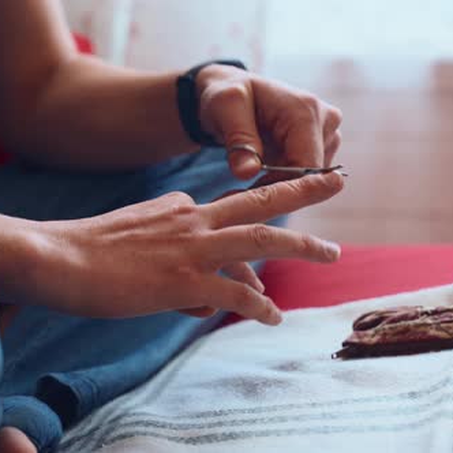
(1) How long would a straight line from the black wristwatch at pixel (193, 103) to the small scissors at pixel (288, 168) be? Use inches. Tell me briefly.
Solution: Straight line: 6.2 inches.
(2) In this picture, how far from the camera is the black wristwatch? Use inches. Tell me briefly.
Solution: The black wristwatch sits about 41.7 inches away.
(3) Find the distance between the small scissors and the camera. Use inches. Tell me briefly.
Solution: 36.6 inches.
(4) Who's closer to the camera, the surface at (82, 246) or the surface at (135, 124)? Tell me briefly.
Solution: The surface at (82, 246) is closer.
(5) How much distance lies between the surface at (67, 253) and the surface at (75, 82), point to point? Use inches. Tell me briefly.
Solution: Straight line: 14.8 inches.
